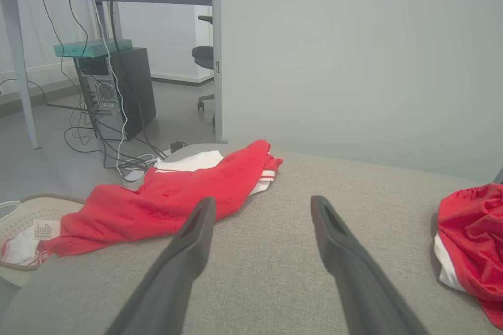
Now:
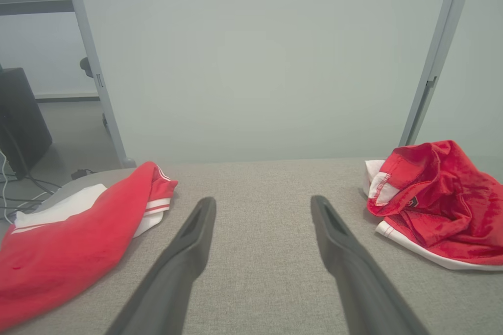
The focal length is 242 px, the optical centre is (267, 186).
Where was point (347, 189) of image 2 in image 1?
[441, 201]
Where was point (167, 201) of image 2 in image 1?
[274, 174]
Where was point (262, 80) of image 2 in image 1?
[363, 85]
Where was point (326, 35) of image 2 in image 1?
[441, 48]
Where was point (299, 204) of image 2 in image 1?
[391, 203]
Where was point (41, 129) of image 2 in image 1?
[151, 102]
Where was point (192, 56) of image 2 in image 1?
[302, 55]
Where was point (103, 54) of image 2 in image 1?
[227, 45]
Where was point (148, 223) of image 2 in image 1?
[258, 188]
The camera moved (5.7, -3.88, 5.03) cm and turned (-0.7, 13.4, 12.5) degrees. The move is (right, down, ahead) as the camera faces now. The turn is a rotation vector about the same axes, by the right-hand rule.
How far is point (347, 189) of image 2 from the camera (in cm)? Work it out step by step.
In image 1: (441, 201)
Lens distortion: small
With the camera's turn undone = (441, 201) rotated by (0.7, -13.4, -12.5) degrees = (366, 169)
Parallax in y = 169 - 189 = -20 px
Pixels from centre = 169 - 186 = -17 px
Depth = (focal length * move down - pixels from centre * move ahead) / parallax = (242 * (-3.88) - (-17) * 5.03) / (-20) = (-938.96 - (-85.51)) / (-20) = -853.45 / (-20) = 42.7 cm
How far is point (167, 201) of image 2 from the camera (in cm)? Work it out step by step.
In image 1: (274, 174)
Lens distortion: small
With the camera's turn undone = (274, 174) rotated by (0.7, -13.4, -12.5) degrees = (214, 176)
Parallax in x = 214 - 167 = 47 px
Pixels from centre = 214 - 267 = -53 px
Depth = (focal length * move right - pixels from centre * move ahead) / parallax = (242 * 5.7 - (-53) * 5.03) / 47 = (1379.4 - (-266.59)) / 47 = 1645.99 / 47 = 35.0 cm
